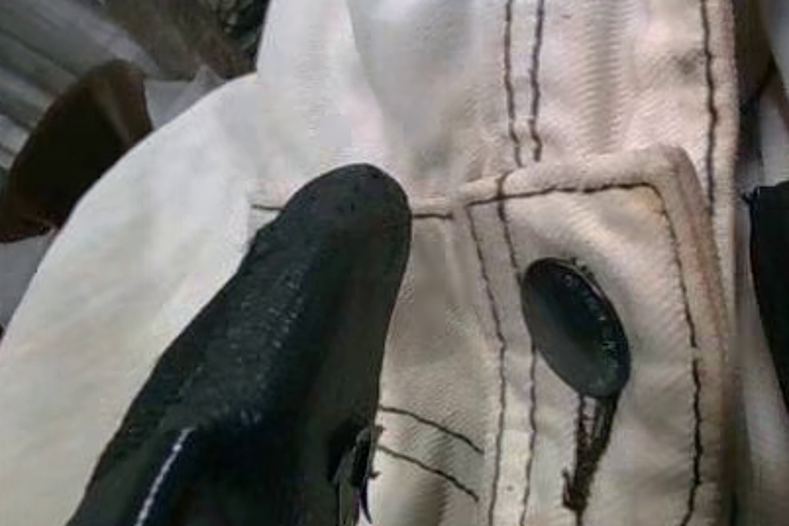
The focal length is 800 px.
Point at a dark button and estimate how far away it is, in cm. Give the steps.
Position in the image: (572, 318)
Endpoints: (540, 259), (610, 397)
Apparent size = √((610 - 540)² + (397 - 259)²) = 155 px
Actual size ≈ 1.8 cm
Distance = focal length · actual size / apparent size = 800 · 1.8 / 155 = 9.3 cm
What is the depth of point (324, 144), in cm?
15.9
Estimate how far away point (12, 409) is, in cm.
21.9
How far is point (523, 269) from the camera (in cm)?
10.1
